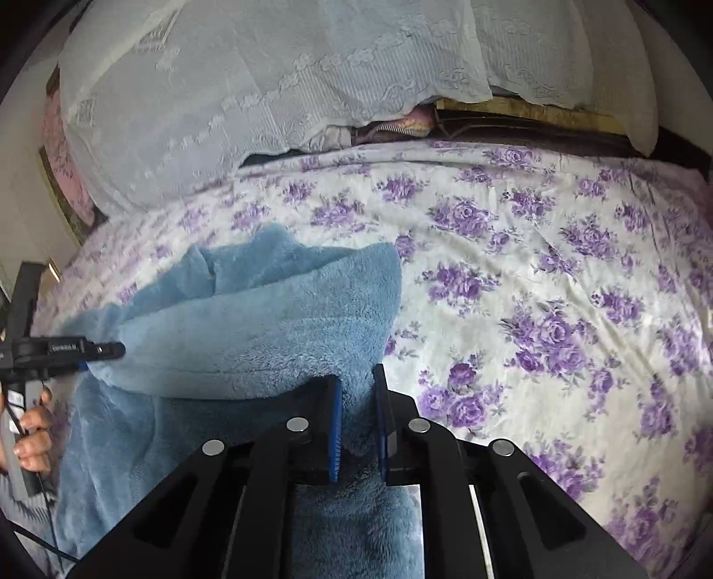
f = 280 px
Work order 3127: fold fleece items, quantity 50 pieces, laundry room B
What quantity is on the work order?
The work order lists a quantity of 50 pieces.
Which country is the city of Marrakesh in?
Morocco
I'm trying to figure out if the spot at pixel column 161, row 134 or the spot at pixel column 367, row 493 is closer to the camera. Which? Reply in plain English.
The closer one is the spot at pixel column 367, row 493.
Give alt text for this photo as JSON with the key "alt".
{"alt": "Gripper holding soft blue fabric above a purple floral sheet"}
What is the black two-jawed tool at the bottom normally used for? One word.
Gripping
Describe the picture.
Black gripper jaws hold a fluffy blue fabric item over a white sheet with purple flowers, while a hand holding another black device is visible at the left.
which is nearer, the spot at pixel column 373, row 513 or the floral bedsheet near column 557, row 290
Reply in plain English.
That's the spot at pixel column 373, row 513.
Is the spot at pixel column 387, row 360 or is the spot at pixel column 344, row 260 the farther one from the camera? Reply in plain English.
That would be the spot at pixel column 344, row 260.
